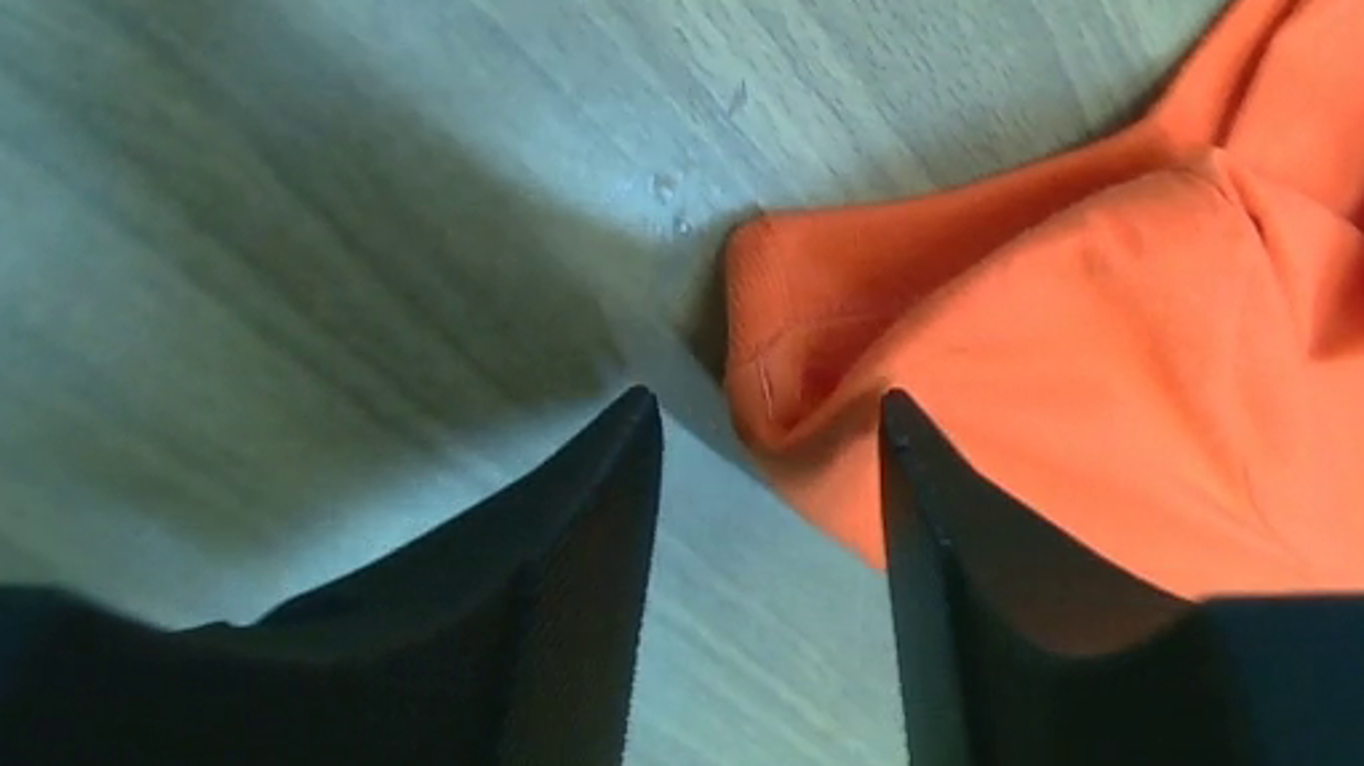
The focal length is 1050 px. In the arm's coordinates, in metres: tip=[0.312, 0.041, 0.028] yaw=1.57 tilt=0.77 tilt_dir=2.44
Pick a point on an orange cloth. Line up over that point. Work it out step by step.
Orange cloth: pixel (1301, 334)
Where the gripper would land: (726, 387)
Gap right in the picture ~ 0.122 m
Gap up in the picture ~ -0.011 m (measured parallel to the ground, though from here the point appears above the landing spot)
Picture right, in the arm's axes = (cos(yaw), sin(yaw)) = (cos(1.57), sin(1.57)) = (0.001, 1.000)
Picture up, in the arm's axes = (-sin(yaw), cos(yaw)) = (-1.000, 0.001)
Move = gap right * picture right + gap up * picture up = 0.122 * (0.001, 1.000) + (-0.011) * (-1.000, 0.001) = (0.011, 0.122) m
Goal = tip + move = (0.312, 0.041) + (0.011, 0.122) = (0.323, 0.163) m
Distance to move = sqrt(0.011**2 + 0.122**2) = 0.122 m
Lined up to begin with (within 0.02 m)? 0.122 >= 0.02, so no
